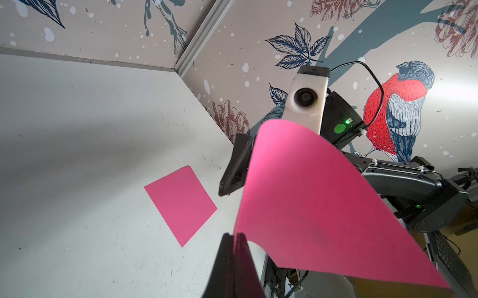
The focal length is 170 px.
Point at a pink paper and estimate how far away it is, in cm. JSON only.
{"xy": [185, 205], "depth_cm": 40.6}
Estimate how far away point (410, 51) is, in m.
0.53
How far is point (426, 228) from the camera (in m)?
0.32
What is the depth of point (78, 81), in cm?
39.3
